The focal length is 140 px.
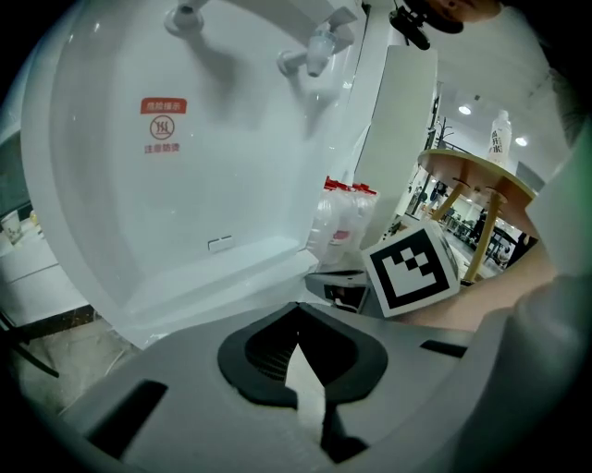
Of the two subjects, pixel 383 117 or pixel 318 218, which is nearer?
pixel 318 218

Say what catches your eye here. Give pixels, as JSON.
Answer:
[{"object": "red label", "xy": [163, 119]}]

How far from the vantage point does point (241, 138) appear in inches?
4.47

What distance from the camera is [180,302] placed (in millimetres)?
110

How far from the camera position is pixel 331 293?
6.75 inches

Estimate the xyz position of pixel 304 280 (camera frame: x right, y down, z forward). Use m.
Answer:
(0.015, 0.078, 0.228)

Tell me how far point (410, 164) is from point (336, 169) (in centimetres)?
59.4

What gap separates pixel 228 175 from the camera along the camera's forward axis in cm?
12.5

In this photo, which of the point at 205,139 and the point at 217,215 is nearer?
the point at 205,139

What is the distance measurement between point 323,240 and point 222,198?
1.664 ft

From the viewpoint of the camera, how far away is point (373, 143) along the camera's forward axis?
2.881 feet

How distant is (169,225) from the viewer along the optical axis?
10.3cm

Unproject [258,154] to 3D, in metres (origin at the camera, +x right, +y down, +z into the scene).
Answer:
(-0.040, -0.086, 0.135)

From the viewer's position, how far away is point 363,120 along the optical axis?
2.823 feet

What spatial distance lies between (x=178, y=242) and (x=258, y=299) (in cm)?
12.0

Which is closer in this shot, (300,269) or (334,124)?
(334,124)

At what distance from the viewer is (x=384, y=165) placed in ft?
2.868

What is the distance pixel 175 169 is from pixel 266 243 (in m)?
0.147
